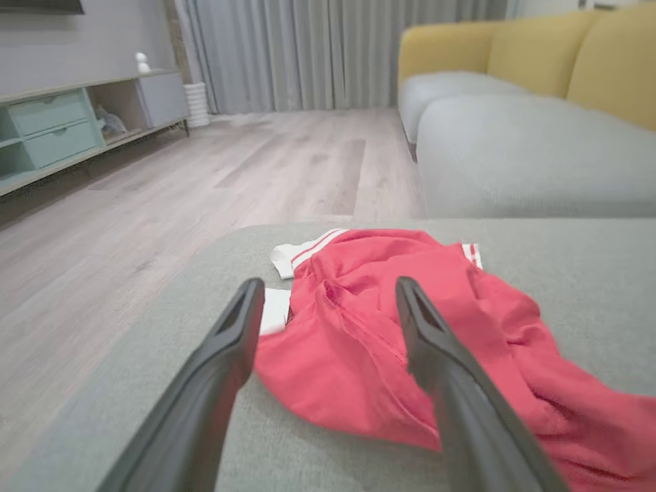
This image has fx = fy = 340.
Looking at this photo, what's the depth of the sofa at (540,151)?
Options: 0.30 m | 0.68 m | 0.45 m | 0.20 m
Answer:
0.68 m
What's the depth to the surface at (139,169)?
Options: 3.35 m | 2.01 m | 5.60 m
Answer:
2.01 m
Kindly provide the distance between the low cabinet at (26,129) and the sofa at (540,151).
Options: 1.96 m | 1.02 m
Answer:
1.96 m
